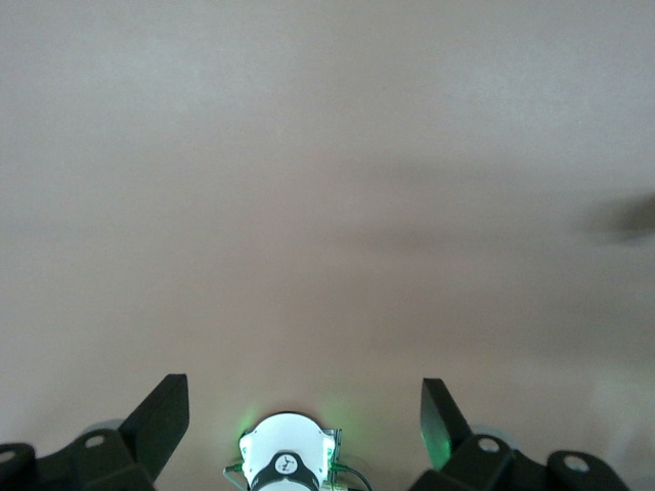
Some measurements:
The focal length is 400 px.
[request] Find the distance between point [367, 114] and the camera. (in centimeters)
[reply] 61 cm.
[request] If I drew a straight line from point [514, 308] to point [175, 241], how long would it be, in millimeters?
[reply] 615 mm.
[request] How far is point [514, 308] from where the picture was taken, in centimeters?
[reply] 73 cm.
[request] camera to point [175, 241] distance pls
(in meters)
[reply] 0.66 m.
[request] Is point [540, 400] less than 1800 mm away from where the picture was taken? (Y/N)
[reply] Y.
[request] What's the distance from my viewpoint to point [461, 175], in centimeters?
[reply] 65 cm.
